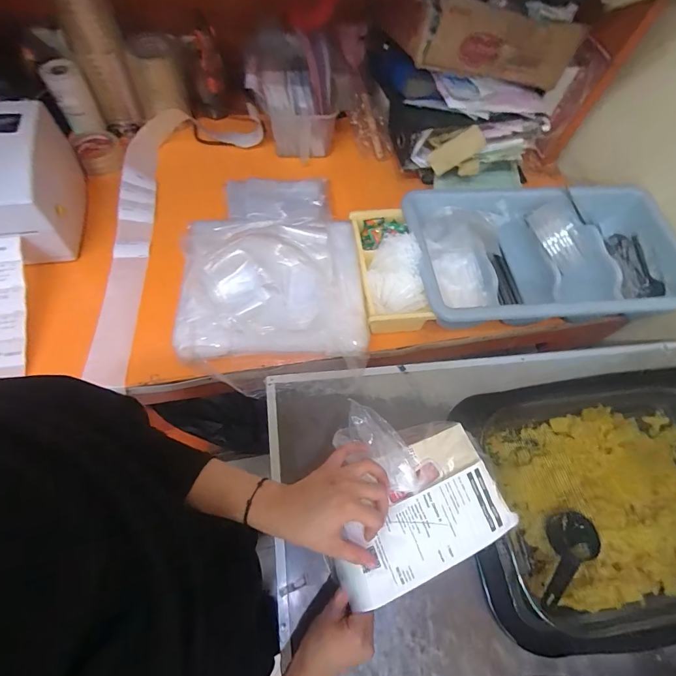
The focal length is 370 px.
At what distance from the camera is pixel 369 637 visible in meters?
0.36

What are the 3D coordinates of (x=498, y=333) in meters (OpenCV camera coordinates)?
(0.287, -0.006, 0.671)

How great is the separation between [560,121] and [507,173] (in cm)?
14.9

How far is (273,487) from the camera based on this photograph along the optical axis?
36.2 cm

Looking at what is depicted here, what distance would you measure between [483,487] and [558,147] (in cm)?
83.6

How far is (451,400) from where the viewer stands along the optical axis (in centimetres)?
58.1

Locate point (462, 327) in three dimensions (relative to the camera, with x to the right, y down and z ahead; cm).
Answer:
(22.1, -1.7, 66.4)

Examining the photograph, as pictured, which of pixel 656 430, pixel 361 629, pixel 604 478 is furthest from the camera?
pixel 656 430

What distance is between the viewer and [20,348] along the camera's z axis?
1.786ft

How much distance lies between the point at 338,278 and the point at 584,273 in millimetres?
445

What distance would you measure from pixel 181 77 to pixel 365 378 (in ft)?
2.35

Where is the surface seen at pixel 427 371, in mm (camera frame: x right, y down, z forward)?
(144, 56, 600)

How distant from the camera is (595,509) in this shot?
48.6 centimetres

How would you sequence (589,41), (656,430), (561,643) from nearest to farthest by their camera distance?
(561,643) → (656,430) → (589,41)

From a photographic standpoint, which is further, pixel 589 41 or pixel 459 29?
pixel 589 41

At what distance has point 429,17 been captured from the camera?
25.00 inches

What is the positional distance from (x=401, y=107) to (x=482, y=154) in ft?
0.63

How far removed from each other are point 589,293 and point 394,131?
0.52 meters

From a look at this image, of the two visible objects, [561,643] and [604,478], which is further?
[604,478]

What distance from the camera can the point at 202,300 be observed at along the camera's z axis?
0.59 metres

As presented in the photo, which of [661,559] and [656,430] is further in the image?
[656,430]

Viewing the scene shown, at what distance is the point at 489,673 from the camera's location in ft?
1.39

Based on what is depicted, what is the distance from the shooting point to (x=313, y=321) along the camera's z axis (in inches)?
24.10
